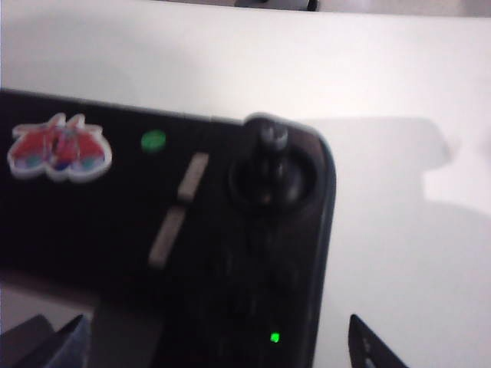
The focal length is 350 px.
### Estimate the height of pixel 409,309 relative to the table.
Its height is 0.0 cm.

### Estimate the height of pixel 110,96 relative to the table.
It's 0.0 cm up.

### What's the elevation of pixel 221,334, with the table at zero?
Its height is 4.0 cm.

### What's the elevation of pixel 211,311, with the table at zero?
Its height is 4.0 cm.

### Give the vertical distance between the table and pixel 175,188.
It's 2.9 cm up.

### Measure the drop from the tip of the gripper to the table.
I'd estimate 3.4 cm.

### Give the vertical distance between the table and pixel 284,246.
Its height is 4.0 cm.

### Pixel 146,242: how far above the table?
Its height is 2.9 cm.

